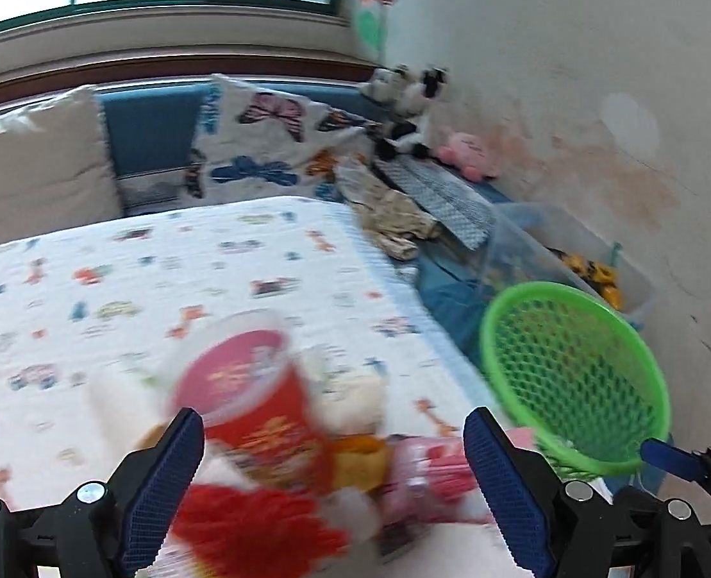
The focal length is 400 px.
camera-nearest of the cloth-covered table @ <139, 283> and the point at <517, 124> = The cloth-covered table @ <139, 283>
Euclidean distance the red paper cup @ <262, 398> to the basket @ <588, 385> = 0.513 m
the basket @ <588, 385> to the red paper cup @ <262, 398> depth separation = 0.318 m
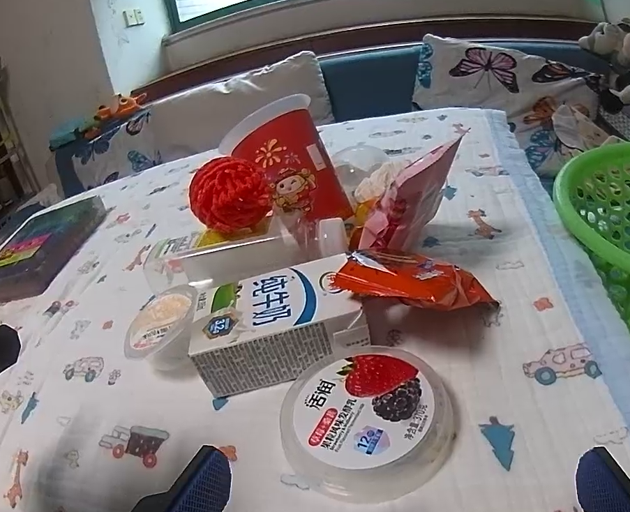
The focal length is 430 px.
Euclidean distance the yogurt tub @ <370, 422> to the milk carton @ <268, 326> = 0.081 m
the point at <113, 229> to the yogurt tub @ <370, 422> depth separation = 0.408 m
